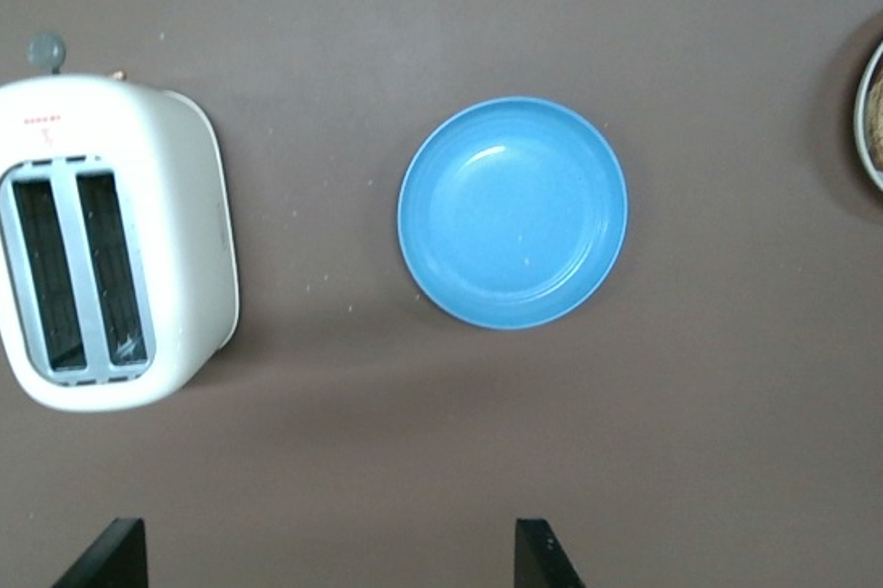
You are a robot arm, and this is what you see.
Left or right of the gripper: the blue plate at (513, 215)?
Right
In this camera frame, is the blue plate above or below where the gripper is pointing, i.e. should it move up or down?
Up
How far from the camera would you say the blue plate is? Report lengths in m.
About 0.552m
